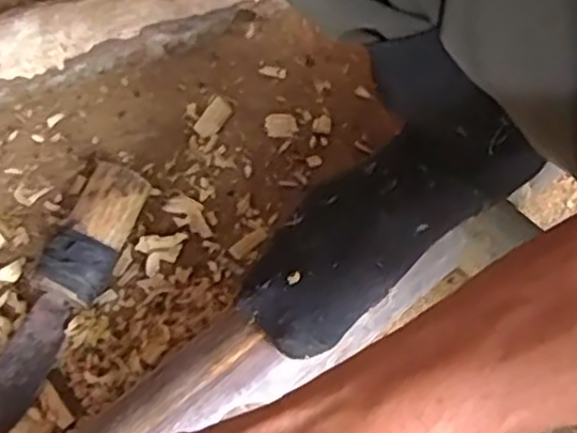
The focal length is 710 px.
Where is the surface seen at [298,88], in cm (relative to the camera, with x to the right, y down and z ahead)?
(0.9, -11.5, 65.4)

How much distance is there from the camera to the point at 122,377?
506 mm

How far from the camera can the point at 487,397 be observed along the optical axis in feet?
0.835

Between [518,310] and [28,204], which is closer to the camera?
[518,310]

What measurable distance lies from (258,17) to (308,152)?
0.518ft

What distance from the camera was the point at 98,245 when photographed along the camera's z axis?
0.530m

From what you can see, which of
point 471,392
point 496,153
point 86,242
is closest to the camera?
point 471,392

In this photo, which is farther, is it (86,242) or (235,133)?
(235,133)

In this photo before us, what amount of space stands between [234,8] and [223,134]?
0.117 m

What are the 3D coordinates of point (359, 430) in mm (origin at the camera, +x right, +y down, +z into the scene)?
(27, 81, 264)

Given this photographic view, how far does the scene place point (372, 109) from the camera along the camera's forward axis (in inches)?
25.04

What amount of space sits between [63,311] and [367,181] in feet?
0.791

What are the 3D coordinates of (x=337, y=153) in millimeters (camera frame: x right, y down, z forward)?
(42, -53, 617)

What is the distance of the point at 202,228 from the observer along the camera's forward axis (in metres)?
0.574

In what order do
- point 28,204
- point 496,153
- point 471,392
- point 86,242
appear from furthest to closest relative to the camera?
point 28,204, point 86,242, point 496,153, point 471,392

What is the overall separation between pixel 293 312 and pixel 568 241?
0.669ft

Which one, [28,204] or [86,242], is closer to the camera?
[86,242]

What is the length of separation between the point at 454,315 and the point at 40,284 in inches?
13.66

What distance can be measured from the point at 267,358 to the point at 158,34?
0.327 meters

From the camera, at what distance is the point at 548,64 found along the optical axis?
32.9 centimetres

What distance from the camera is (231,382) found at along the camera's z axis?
0.437m

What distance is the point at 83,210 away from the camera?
1.767ft

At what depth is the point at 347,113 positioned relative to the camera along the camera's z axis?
63.5cm
